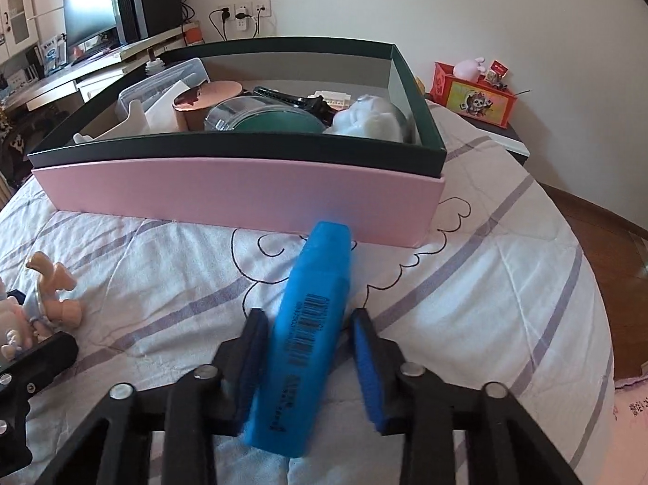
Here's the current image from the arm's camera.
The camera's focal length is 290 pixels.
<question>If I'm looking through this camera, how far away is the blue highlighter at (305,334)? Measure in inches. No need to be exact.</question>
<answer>The camera is 4 in from the blue highlighter at (305,334).</answer>
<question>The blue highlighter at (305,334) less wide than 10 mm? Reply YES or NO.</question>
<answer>NO</answer>
